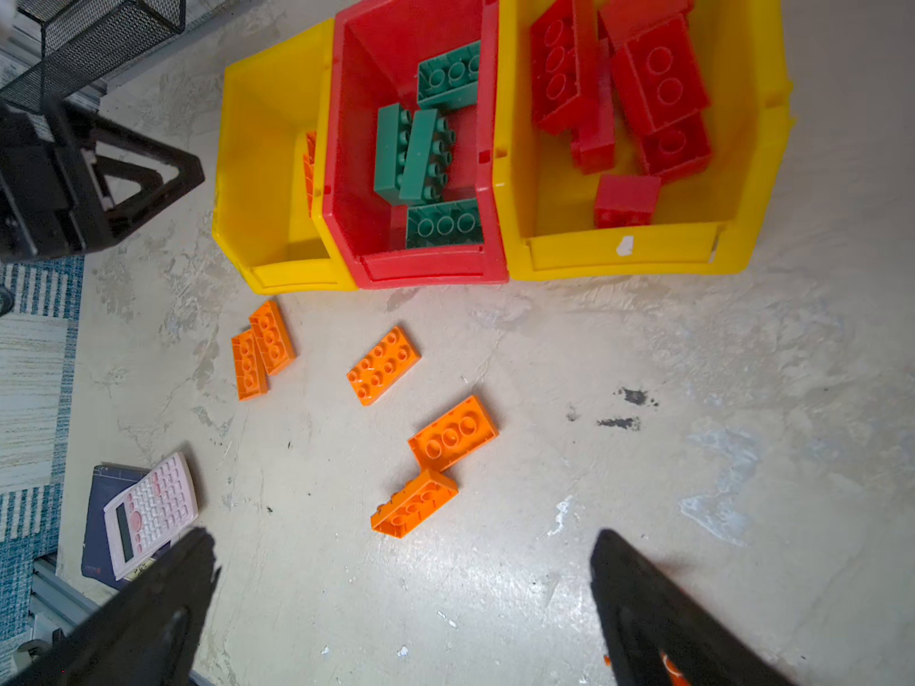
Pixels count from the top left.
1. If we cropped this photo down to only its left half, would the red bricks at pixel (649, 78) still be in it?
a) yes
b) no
b
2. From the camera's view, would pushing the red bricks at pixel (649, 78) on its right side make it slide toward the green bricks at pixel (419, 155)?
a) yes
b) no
a
